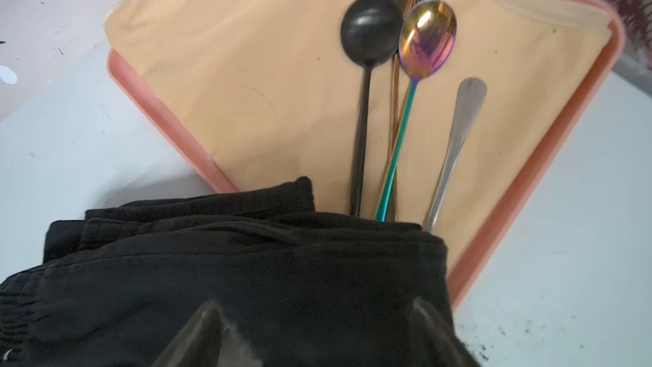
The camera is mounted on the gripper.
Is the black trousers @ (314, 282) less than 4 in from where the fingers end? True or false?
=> true
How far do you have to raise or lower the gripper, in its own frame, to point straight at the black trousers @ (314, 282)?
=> 1.2 in down
